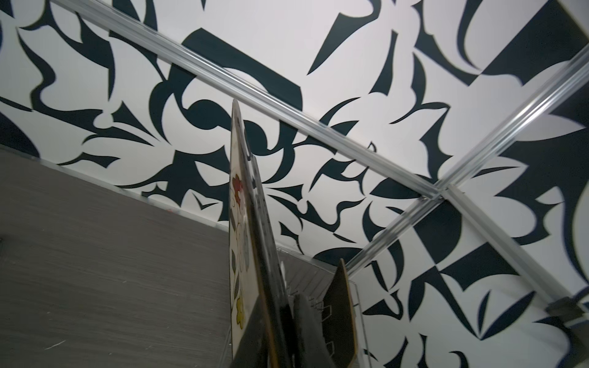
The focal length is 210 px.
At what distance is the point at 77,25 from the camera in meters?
0.41

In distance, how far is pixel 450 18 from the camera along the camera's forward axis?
0.39 meters

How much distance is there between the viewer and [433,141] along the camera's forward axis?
0.53m

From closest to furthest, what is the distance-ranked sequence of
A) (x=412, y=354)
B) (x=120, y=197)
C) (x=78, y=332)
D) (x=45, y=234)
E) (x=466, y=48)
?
(x=78, y=332) < (x=466, y=48) < (x=45, y=234) < (x=412, y=354) < (x=120, y=197)

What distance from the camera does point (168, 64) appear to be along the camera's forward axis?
448mm

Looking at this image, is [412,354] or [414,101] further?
[412,354]

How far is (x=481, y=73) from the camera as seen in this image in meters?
0.44

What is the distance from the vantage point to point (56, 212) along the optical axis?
481 millimetres

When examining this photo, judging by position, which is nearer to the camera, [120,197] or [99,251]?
[99,251]

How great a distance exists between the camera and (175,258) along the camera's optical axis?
0.54m

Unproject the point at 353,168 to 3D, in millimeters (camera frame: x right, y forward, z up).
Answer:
(203, 585, 48)

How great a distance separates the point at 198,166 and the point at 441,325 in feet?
2.37

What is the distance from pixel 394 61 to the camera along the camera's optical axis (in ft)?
1.42

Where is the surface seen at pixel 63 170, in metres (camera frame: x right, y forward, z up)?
(-0.607, 0.575, 0.043)

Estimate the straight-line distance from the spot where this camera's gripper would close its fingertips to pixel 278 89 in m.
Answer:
0.46

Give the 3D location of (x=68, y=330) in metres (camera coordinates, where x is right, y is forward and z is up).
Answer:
(-0.379, 0.365, -0.241)

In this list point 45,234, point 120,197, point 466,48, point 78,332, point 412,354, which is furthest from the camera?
point 120,197

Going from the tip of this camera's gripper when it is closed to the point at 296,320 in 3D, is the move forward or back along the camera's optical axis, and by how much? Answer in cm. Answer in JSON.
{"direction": "back", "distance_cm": 2.4}

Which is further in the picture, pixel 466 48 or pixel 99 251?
pixel 99 251

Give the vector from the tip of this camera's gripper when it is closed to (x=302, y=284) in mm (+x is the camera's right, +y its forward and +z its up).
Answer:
(67, 574, -248)

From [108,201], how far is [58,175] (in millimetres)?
139

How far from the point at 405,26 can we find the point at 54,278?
82.6cm

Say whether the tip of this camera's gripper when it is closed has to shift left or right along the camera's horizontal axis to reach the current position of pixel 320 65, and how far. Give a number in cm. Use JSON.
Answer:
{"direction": "right", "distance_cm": 8.5}

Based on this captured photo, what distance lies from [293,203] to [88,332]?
1.716ft

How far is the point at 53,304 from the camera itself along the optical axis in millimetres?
379

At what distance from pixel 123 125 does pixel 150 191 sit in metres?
0.20

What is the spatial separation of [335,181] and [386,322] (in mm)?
425
